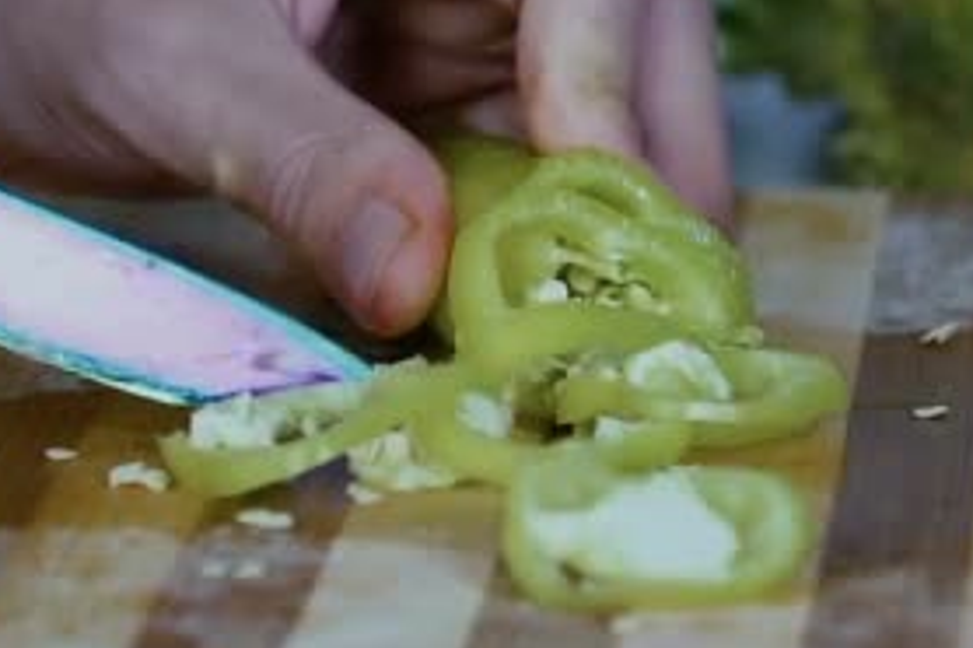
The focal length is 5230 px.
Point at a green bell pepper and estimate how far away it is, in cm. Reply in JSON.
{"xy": [582, 246], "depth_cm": 87.7}
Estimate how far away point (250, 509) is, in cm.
83.1
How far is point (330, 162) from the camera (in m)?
0.878
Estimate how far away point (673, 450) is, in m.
0.843
